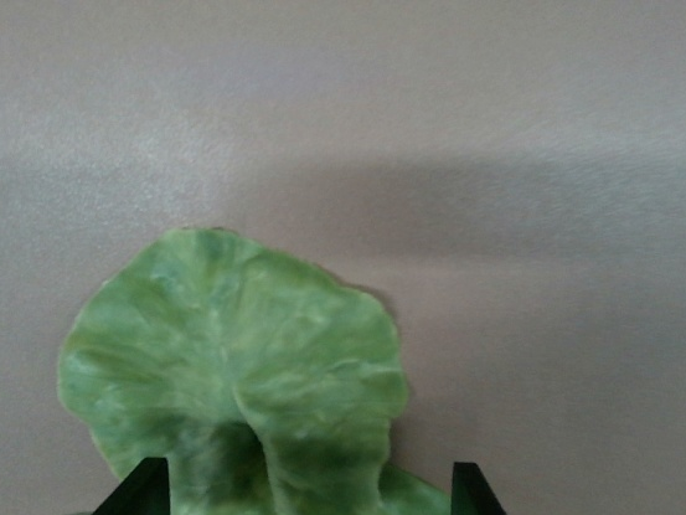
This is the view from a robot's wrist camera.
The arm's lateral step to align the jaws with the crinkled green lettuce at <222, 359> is 2.6 cm left.
